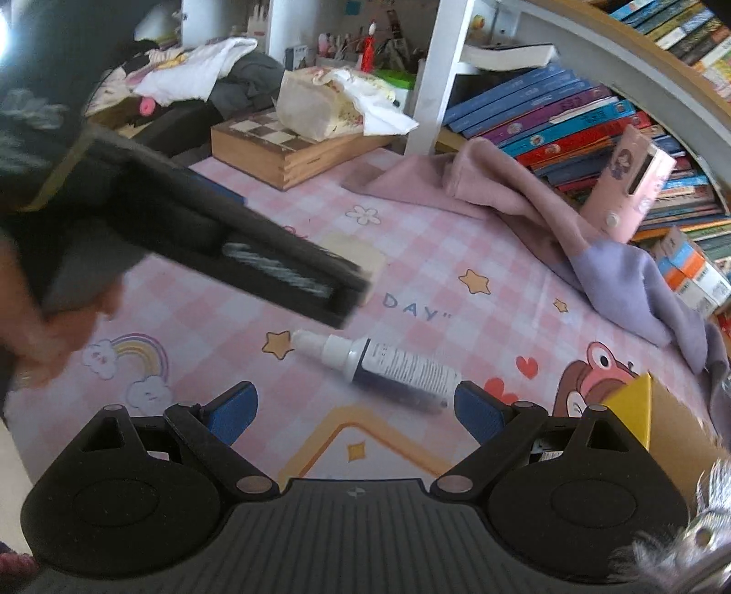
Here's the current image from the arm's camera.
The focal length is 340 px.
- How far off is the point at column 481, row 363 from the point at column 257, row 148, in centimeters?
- 33.1 centimetres.
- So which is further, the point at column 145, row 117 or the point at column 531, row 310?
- The point at column 145, row 117.
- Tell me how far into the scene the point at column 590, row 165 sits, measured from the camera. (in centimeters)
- 38.4 centimetres.
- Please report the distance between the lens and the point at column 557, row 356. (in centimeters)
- 28.2 centimetres.
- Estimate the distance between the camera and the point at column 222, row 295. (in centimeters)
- 27.1 centimetres.
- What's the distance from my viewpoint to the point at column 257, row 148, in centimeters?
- 36.0 centimetres.
